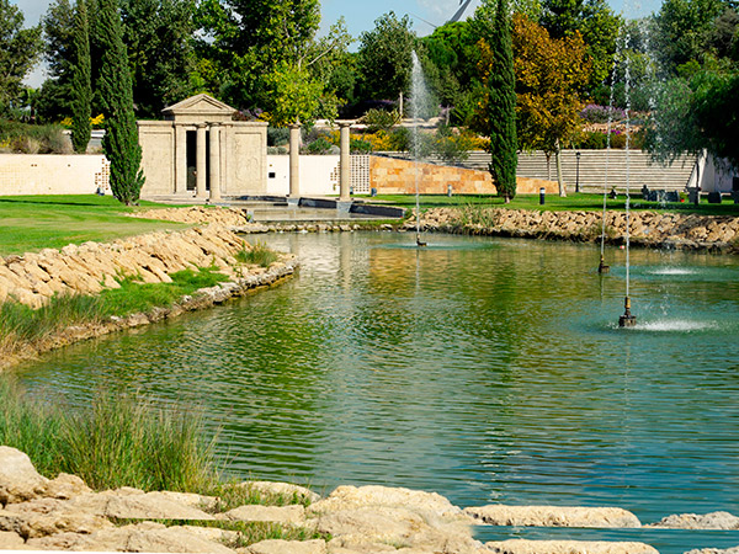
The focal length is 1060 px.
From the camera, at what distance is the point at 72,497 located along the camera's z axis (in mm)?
7508

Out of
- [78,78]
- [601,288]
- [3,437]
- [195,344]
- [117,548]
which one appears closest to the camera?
[117,548]

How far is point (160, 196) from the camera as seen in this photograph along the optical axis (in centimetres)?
6109

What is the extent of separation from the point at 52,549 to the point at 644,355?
11.7m

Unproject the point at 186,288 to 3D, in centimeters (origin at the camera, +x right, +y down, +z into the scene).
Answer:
(-392, 25, 2270)

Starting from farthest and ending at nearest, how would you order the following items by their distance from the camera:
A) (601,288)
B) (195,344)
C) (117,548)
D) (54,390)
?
(601,288) → (195,344) → (54,390) → (117,548)

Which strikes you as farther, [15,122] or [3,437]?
[15,122]

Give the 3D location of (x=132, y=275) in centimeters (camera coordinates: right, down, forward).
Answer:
(-498, -4, 2227)

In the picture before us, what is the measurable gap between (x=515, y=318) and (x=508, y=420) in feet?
28.3

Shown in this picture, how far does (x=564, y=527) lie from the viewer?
7.79m

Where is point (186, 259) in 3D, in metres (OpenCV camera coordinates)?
(-4.38, -0.43, 25.41)

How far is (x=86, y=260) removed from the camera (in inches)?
845

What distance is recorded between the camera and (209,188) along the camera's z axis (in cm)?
6100

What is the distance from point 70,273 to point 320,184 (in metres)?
52.2

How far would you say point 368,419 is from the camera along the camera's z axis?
1229cm

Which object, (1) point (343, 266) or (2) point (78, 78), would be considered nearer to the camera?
(1) point (343, 266)

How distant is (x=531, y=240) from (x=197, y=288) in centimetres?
2053

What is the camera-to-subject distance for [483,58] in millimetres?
60969

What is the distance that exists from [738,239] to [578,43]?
2671 cm

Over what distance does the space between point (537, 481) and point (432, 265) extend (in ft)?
71.1

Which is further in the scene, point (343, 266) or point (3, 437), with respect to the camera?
point (343, 266)

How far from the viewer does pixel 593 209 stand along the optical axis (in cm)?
4656

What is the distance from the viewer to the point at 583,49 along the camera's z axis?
58.2 metres
